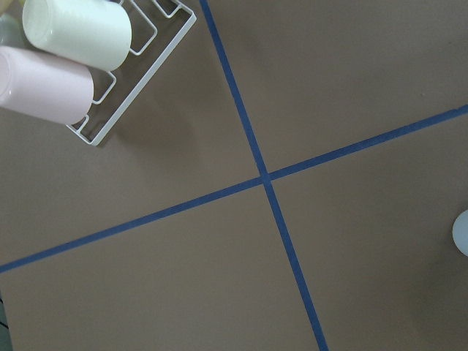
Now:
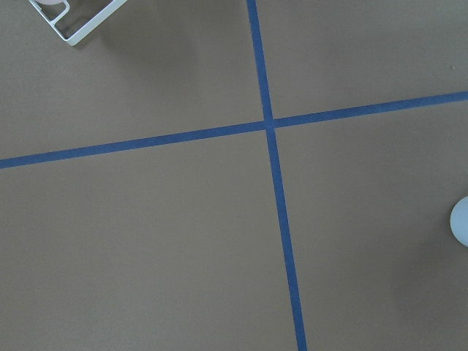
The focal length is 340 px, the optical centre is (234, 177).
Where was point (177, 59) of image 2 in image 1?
[179, 139]
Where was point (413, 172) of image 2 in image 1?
[406, 198]
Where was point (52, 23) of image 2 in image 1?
[77, 132]
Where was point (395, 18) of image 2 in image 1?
[358, 64]
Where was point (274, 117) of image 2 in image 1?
[268, 171]
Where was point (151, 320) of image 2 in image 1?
out of view
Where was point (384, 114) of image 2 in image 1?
[366, 150]
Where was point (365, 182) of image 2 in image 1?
[362, 214]
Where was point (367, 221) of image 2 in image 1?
[372, 251]
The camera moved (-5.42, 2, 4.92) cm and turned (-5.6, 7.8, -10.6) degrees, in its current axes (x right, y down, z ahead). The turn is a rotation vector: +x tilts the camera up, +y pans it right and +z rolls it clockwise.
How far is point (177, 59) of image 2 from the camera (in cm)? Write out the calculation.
Same point in image 1: (179, 139)
Lens distortion: small
Corrected for the turn = (179, 139) rotated by (5.6, -7.8, 10.6) degrees = (141, 89)
Disparity in x = 141 − 177 = -36 px
Pixels from centre = 141 − 234 = -93 px
Depth = (focal length × move right − pixels from centre × move ahead) / disparity = (340 × (-5.42) − (-93) × 4.92) / (-36) = (-1842.8 − (-457.56)) / (-36) = -1385.24 / (-36) = 38.5 cm
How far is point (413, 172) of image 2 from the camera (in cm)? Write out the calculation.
Same point in image 1: (406, 198)
Lens distortion: small
Corrected for the turn = (406, 198) rotated by (5.6, -7.8, 10.6) degrees = (347, 190)
Disparity in x = 347 − 413 = -66 px
Pixels from centre = 347 − 234 = 113 px
Depth = (focal length × move right − pixels from centre × move ahead) / disparity = (340 × (-5.42) − 113 × 4.92) / (-66) = (-1842.8 − 555.96) / (-66) = -2398.76 / (-66) = 36.3 cm
